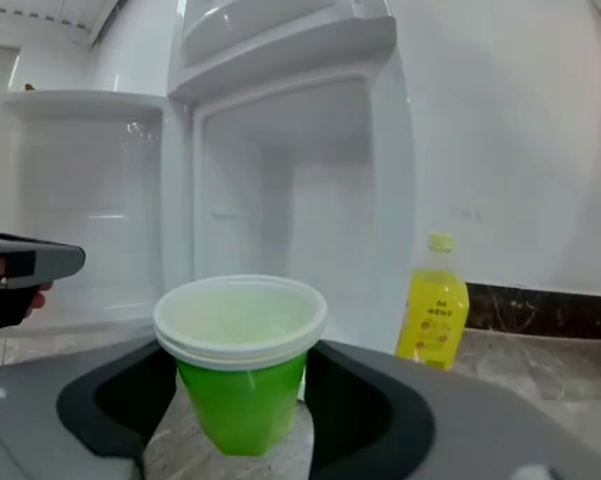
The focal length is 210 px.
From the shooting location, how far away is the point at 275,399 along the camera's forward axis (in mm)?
74

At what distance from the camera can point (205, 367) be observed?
60 mm

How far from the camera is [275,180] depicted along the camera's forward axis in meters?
0.414

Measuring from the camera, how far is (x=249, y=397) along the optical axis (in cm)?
6.8

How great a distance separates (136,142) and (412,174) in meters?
0.359

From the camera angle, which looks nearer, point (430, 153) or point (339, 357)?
point (339, 357)

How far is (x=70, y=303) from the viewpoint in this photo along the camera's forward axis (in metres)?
0.187

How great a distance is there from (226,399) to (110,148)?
34.7 centimetres

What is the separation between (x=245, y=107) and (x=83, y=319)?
40.0 centimetres

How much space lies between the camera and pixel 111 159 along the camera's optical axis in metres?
0.217

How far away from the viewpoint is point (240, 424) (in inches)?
2.85

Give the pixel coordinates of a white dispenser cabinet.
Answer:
(280,4)

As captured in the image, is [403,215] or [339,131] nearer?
[403,215]

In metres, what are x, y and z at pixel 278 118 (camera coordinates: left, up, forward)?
(0.026, 0.188, 0.304)

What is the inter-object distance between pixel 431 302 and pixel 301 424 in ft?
0.636

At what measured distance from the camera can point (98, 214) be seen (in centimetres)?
21.3

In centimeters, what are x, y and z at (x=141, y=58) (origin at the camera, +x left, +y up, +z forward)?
(23.1, 29.7, 20.9)

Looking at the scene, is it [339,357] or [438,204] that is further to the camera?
[438,204]
